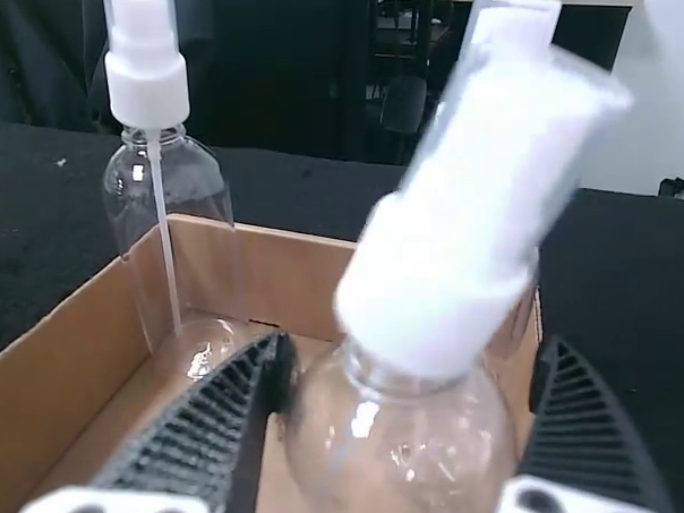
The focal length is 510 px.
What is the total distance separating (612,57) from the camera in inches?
54.66

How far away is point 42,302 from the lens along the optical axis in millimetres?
229

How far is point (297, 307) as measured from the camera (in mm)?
214

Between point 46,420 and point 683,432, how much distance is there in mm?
219

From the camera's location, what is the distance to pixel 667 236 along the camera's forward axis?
0.273 m

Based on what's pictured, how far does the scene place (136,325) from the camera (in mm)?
211

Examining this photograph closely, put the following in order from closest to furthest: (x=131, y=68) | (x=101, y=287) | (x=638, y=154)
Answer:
(x=131, y=68) < (x=101, y=287) < (x=638, y=154)

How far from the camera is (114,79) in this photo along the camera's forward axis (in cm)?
13.8

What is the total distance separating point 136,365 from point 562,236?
21.8 centimetres

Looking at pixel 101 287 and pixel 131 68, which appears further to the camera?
pixel 101 287

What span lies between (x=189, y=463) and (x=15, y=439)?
0.108 metres

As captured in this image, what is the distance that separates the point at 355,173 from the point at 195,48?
26.5 cm

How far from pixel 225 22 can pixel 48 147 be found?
0.252 meters

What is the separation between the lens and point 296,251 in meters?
0.201

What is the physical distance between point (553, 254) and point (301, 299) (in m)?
0.135

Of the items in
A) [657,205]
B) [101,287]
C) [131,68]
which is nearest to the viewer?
[131,68]

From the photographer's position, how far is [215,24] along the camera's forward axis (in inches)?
20.07

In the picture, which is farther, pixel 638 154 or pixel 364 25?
pixel 638 154

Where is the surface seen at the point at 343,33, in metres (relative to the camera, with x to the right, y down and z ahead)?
(0.002, -0.277, 0.637)

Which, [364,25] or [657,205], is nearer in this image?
[657,205]

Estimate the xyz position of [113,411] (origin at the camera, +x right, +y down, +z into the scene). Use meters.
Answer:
(-0.085, 0.058, 0.192)

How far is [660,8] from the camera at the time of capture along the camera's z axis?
4.205 ft

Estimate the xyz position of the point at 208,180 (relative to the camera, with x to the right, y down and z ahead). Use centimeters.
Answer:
(-4.3, -2.5, 16.7)
